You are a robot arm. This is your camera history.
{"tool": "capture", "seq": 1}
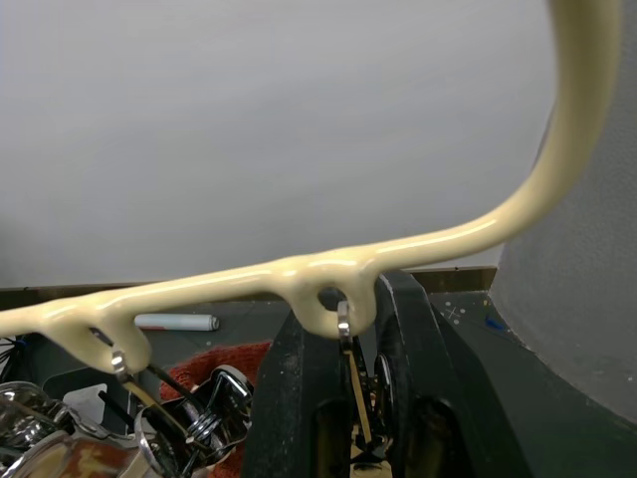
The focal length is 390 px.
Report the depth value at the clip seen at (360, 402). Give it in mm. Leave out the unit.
70
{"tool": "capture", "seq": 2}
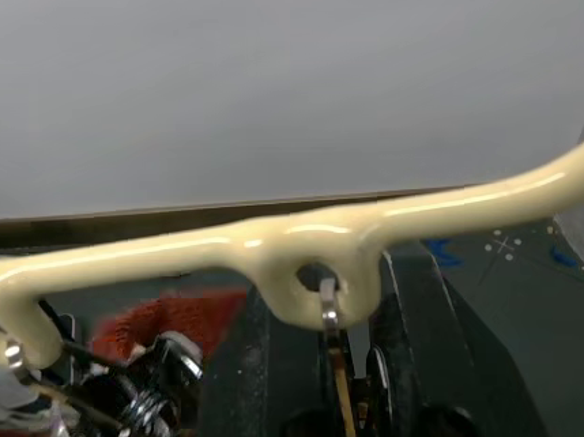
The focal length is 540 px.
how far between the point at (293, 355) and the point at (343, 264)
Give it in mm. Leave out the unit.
13
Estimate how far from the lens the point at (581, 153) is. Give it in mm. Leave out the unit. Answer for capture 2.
71
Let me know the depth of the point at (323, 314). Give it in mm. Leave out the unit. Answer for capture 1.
70
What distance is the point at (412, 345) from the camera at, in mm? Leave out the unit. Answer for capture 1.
66
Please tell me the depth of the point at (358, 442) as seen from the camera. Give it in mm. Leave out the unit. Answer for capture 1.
69
